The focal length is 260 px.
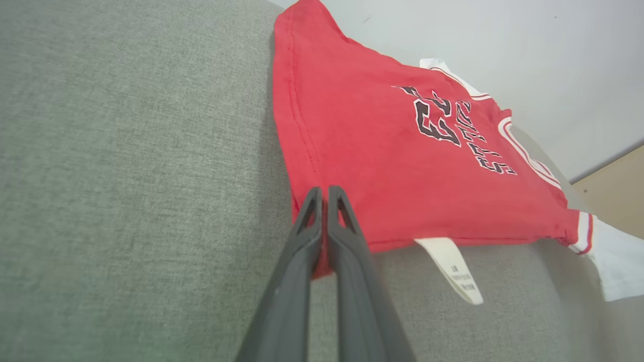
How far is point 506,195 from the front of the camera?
0.777ft

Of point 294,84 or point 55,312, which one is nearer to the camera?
point 55,312

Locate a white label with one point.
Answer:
(452, 268)

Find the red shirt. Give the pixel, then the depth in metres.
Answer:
(364, 145), 0.195 metres

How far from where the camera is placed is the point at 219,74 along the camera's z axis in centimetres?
17.9

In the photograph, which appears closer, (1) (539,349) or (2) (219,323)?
(2) (219,323)

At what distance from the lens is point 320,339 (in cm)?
12.2

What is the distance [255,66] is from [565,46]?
2.647ft

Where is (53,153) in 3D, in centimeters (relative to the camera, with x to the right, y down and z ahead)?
(-11.7, -1.2, 10.7)

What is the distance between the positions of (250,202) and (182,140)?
49mm

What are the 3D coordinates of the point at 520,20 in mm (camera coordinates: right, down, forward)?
(437, -354, 552)

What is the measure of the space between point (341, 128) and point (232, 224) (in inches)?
4.29

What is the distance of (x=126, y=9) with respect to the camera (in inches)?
6.89

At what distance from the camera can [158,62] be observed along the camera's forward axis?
16.0 centimetres

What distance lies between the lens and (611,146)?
968mm

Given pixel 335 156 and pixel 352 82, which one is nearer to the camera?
pixel 335 156

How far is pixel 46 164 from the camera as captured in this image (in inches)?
4.09

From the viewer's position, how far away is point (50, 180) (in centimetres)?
10.2

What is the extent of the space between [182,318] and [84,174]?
0.076 metres
